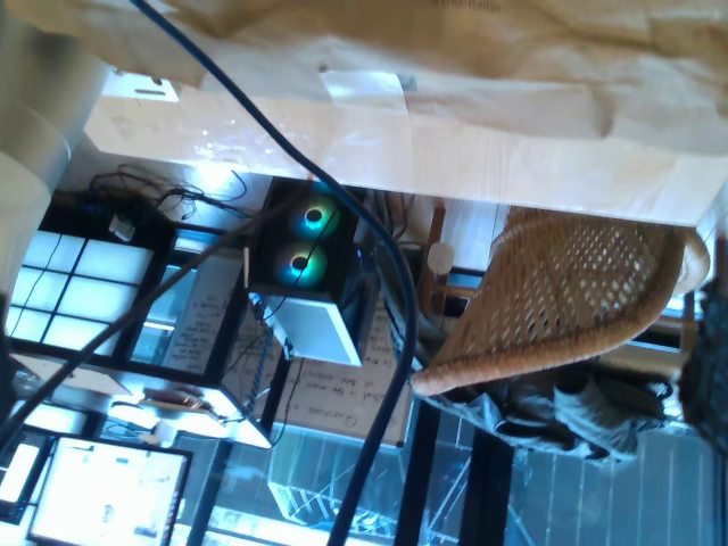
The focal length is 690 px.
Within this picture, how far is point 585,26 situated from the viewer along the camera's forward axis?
0.356 meters

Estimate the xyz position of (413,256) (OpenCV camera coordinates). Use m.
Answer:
(0.154, -0.062, 2.030)

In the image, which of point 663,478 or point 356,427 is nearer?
point 356,427

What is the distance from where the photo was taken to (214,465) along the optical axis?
108.85 inches

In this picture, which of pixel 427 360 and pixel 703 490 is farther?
pixel 703 490

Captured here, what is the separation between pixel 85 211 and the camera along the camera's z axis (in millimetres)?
2628

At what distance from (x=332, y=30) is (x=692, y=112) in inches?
8.09

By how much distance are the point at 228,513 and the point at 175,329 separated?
81.3 centimetres

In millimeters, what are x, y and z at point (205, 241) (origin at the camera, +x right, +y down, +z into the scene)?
(-593, -137, 2639)

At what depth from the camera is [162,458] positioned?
6.578 ft

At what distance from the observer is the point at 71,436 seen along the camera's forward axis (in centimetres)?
215.0

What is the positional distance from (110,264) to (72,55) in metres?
2.181

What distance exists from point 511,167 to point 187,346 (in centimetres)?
209.9

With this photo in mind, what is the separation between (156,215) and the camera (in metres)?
2.561

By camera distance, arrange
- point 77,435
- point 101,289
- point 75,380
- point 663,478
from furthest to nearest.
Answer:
point 663,478, point 101,289, point 77,435, point 75,380

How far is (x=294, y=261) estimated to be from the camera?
1.710 metres

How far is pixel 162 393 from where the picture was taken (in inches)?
70.94
